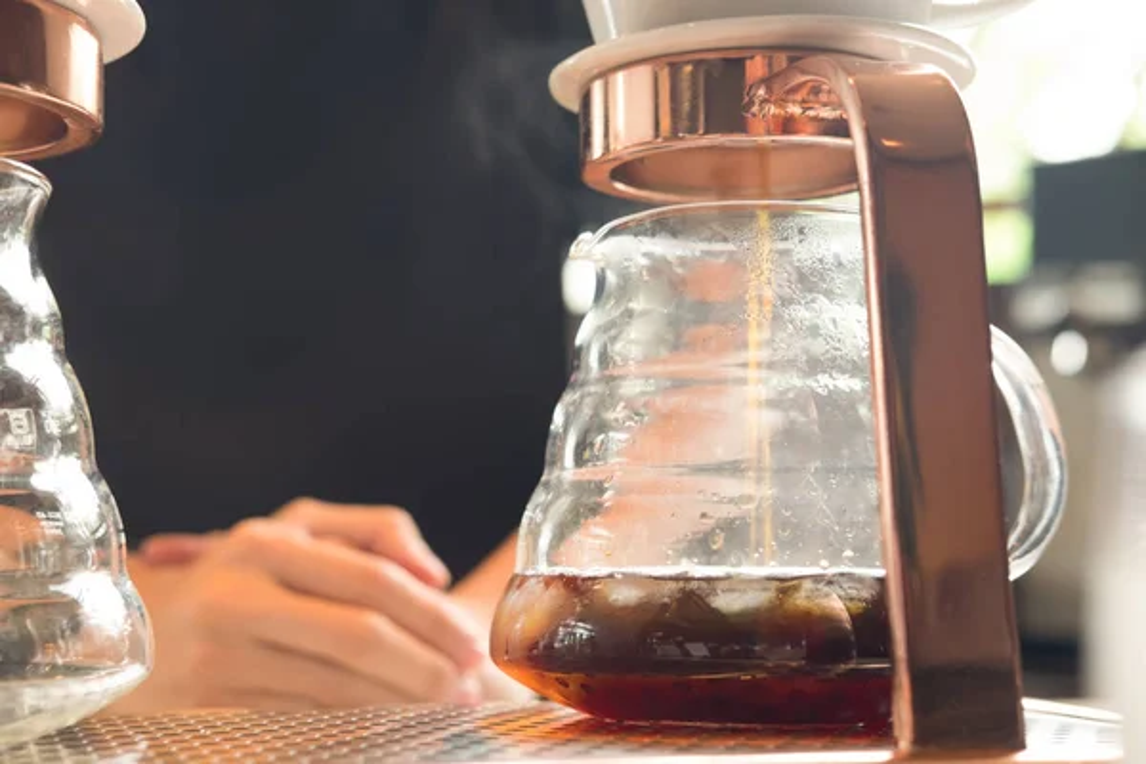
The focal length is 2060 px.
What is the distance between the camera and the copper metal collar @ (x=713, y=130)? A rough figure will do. 477 mm.
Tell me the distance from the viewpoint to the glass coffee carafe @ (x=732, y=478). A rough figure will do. 483 mm.
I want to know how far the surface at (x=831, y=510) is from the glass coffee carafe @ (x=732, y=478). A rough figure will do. 24 mm.
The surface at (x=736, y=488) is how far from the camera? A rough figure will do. 482 mm.
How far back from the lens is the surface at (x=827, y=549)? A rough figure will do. 479 mm.
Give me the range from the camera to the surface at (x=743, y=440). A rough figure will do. 486 mm.
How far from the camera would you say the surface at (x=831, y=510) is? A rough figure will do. 482 mm.
